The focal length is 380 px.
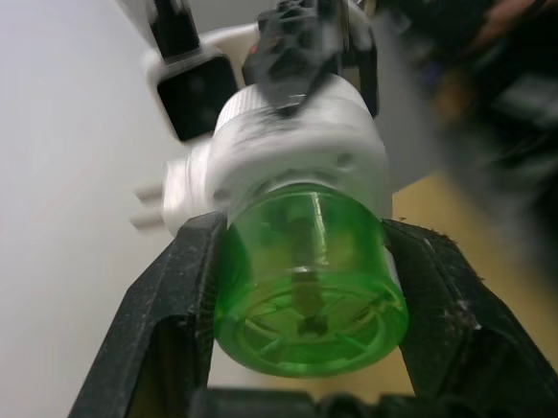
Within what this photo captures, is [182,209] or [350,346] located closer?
[350,346]

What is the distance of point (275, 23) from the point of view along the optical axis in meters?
0.116

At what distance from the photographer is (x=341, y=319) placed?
0.081 m

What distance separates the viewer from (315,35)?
0.111m

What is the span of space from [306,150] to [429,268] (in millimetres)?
40

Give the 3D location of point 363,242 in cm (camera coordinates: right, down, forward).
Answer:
(1.8, 0.7, 8.1)

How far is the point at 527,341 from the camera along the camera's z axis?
6.3 cm

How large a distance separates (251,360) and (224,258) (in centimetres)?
2.6

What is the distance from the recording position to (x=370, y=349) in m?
0.087

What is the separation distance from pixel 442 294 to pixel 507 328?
0.45 inches

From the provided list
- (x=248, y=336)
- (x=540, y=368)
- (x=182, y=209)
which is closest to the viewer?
(x=540, y=368)

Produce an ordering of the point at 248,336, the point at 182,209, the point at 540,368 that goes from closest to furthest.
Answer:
the point at 540,368, the point at 248,336, the point at 182,209

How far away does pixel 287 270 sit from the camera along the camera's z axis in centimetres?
7.3

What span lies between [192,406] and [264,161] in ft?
0.189

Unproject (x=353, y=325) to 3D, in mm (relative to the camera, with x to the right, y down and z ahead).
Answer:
(16, 26, 83)

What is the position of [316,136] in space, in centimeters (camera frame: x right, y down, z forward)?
(0.9, -1.8, 9.4)

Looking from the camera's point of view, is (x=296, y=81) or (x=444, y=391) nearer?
(x=444, y=391)

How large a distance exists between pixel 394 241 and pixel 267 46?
67mm

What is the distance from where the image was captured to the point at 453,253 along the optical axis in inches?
3.08

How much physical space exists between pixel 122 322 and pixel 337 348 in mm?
49

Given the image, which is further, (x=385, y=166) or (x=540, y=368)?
(x=385, y=166)

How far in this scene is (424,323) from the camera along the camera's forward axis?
0.248ft

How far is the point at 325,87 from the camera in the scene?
0.106m
